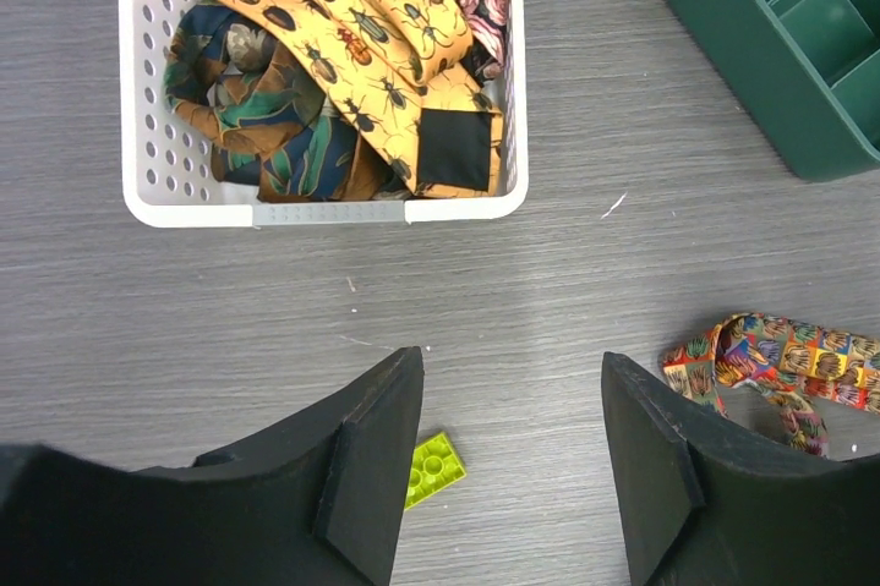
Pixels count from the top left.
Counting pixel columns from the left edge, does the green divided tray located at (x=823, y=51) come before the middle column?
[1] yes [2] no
2
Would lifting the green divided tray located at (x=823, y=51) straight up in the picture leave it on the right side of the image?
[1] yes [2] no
1
